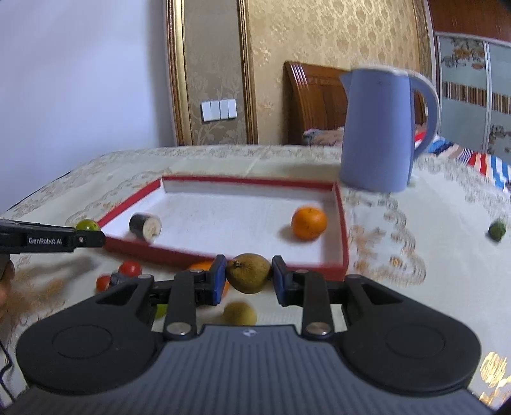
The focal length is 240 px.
Operator: how wide is the small orange located at (309, 221), more than 3 cm? Format: JSON
Robot: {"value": true}
Operator: What's nearer the camera in this picture, the small orange located at (309, 221) or the brownish fruit located at (247, 273)? Format: JSON
Robot: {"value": "brownish fruit"}
Operator: Estimate the camera's range to the blue kettle located at (378, 154). Answer in centimetres. Format: JSON
Robot: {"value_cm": 37.9}
Operator: Find the real distance, not the image one, between the brownish fruit located at (247, 273) and the green tomato located at (87, 223). Answer in centimetres. Format: JSON
Robot: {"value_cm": 21.4}
